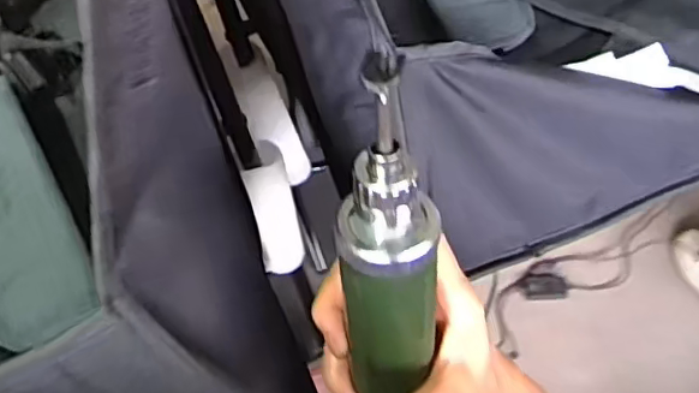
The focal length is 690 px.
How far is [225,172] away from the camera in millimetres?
354

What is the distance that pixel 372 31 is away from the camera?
332mm

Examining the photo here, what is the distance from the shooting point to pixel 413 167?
372mm

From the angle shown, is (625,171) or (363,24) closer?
(363,24)

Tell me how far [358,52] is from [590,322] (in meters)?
1.474

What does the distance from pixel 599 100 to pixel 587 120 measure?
14 mm

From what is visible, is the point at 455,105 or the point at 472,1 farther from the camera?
the point at 472,1

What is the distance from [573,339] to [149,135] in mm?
1536

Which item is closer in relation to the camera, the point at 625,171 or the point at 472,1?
the point at 625,171

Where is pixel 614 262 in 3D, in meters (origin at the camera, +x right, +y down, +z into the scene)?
(0.653, 0.163, 1.656)

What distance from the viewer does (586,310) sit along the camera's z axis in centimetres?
164.4

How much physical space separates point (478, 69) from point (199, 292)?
0.182 m

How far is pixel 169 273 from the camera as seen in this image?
30.4 centimetres

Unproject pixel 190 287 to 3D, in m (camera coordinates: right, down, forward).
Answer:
(-0.071, 0.041, 0.319)

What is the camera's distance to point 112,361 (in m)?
0.294

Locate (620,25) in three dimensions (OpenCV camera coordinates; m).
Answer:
(0.207, -0.130, 0.503)

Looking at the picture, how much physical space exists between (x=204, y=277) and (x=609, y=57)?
0.260 m

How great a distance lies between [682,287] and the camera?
162.6 centimetres

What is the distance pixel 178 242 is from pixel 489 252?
0.199 m

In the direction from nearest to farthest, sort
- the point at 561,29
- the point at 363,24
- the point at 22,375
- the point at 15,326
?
the point at 22,375
the point at 363,24
the point at 15,326
the point at 561,29

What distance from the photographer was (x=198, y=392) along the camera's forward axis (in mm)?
314

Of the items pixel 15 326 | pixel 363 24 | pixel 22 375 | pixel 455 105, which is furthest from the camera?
pixel 15 326

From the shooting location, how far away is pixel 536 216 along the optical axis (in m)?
0.430
